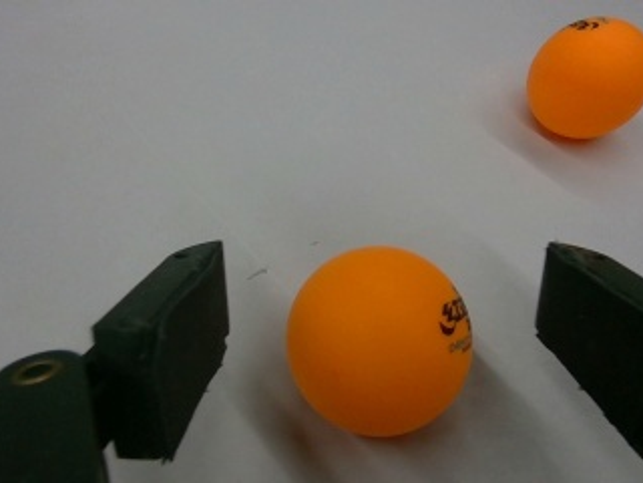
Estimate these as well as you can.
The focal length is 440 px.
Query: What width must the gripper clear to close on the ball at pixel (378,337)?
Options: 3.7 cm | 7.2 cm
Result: 3.7 cm
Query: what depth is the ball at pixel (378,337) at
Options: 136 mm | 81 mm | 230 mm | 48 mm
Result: 81 mm
